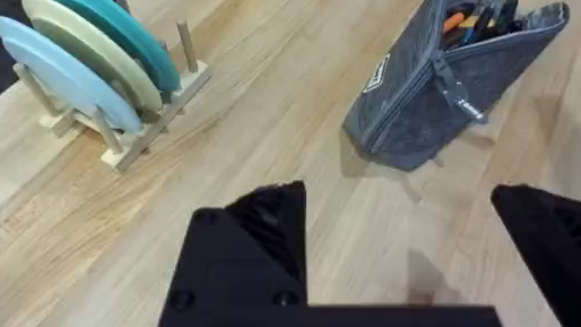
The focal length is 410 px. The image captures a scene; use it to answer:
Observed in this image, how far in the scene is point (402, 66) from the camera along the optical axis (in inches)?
12.58

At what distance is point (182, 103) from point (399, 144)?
0.642 ft

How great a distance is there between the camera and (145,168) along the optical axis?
0.348 m

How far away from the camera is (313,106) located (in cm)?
38.8

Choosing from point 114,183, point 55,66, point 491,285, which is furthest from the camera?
point 114,183

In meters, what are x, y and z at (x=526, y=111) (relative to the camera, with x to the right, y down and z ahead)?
(0.233, -0.051, 0.397)

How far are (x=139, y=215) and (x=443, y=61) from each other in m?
0.259

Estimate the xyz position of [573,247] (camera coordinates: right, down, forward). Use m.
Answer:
(0.086, 0.026, 0.122)

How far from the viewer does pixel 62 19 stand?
270mm

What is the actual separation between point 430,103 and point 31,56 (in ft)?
0.916

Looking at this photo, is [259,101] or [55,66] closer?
[55,66]

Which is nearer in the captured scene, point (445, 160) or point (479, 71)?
point (479, 71)

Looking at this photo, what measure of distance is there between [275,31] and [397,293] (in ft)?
0.946

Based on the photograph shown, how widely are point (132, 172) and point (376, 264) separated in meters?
0.211

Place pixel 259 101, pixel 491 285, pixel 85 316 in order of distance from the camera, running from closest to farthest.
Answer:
pixel 85 316
pixel 491 285
pixel 259 101

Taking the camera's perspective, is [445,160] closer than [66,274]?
No

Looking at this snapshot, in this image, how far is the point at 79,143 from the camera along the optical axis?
358mm

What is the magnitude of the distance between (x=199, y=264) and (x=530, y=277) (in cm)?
30.0

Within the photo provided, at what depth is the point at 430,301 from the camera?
0.303m

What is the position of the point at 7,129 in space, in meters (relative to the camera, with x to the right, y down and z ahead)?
(-0.241, -0.029, 0.361)

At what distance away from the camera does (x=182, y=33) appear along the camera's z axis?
13.46 inches

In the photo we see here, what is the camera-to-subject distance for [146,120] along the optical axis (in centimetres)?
35.2

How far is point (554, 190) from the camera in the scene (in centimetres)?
35.3
